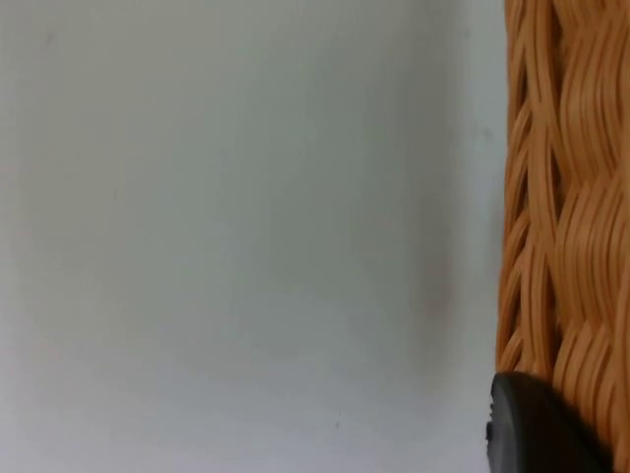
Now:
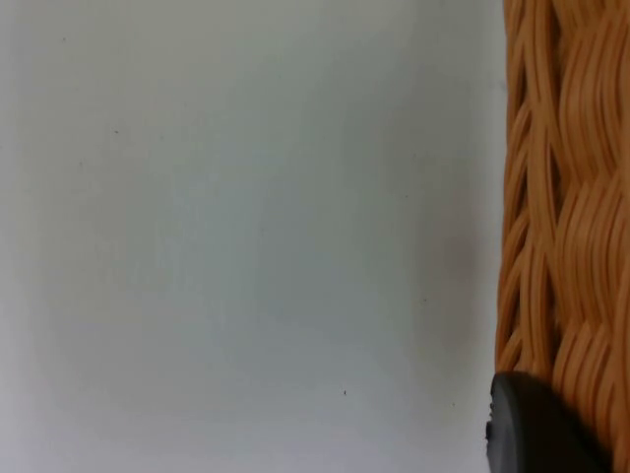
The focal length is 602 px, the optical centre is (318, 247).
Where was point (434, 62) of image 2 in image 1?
[428, 111]
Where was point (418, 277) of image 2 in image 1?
[412, 321]
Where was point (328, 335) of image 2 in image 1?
[324, 381]
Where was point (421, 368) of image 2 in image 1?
[415, 408]
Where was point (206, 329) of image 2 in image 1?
[206, 380]
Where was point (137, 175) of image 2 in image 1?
[140, 235]
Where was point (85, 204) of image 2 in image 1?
[90, 265]
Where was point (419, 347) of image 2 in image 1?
[413, 388]
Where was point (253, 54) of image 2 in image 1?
[251, 112]
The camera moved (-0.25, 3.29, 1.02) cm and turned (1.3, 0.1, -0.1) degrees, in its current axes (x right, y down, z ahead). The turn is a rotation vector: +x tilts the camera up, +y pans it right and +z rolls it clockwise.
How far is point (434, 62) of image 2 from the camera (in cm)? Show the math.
Same point in image 1: (428, 111)
Lens distortion: small
With the camera's turn undone = (428, 111) rotated by (-1.3, -0.1, 0.1) degrees = (427, 126)
Shift in y = 126 − 62 = 64 px
Pixels from centre = 126 − 247 = -121 px
Depth = (focal length × move down − pixels from centre × move ahead) ÷ shift = (602 × 3.29 − (-121) × 1.02) ÷ 64 = (1980.58 − (-123.42)) ÷ 64 = 2104 ÷ 64 = 32.9 cm
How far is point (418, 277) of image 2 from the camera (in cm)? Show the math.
Same point in image 1: (412, 321)
Lens distortion: small
With the camera's turn undone = (412, 321) rotated by (-1.3, -0.1, 0.1) degrees = (411, 335)
Shift in y = 335 − 277 = 58 px
Pixels from centre = 335 − 247 = 88 px
Depth = (focal length × move down − pixels from centre × move ahead) ÷ shift = (602 × 3.29 − 88 × 1.02) ÷ 58 = (1980.58 − 89.76) ÷ 58 = 1890.82 ÷ 58 = 32.6 cm
